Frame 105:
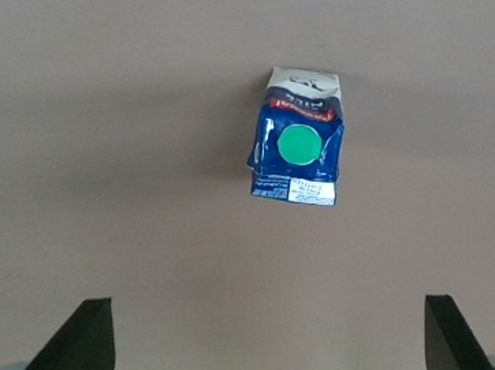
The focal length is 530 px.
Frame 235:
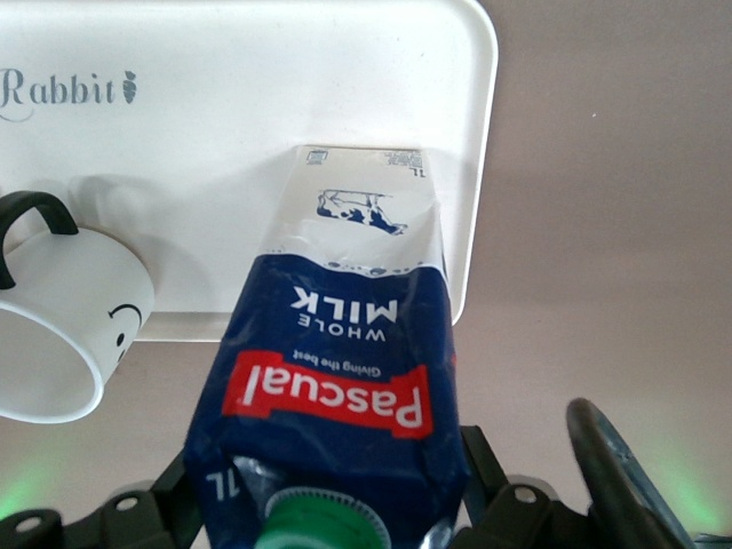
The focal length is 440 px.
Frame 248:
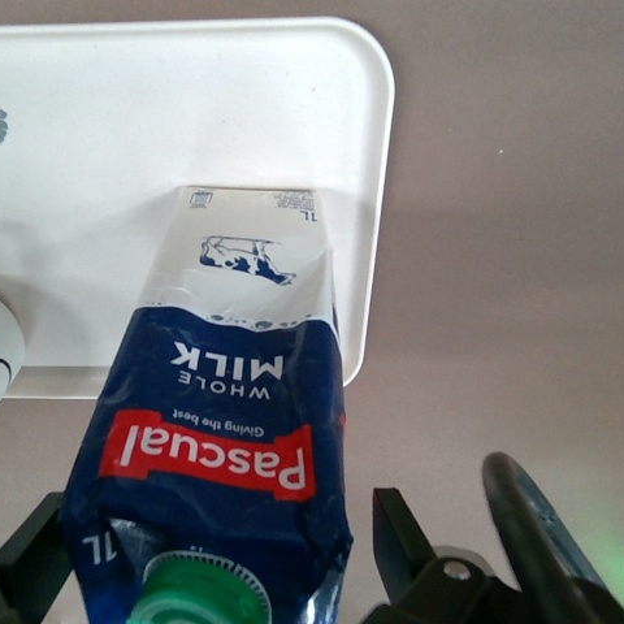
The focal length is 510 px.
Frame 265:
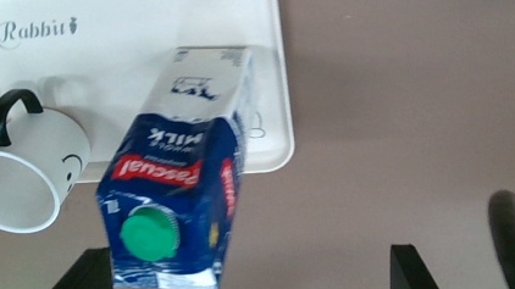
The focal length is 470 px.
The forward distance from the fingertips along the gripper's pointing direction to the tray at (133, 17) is 28.8 centimetres.
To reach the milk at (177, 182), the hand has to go left.
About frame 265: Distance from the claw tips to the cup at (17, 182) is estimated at 40.9 centimetres.
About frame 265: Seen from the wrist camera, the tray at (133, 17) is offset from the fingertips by 12.5 centimetres left.
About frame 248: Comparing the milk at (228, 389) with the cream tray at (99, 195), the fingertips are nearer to the milk.
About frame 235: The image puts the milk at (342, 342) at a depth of 13.8 centimetres.
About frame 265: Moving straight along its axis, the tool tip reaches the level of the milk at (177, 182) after 13.1 centimetres.
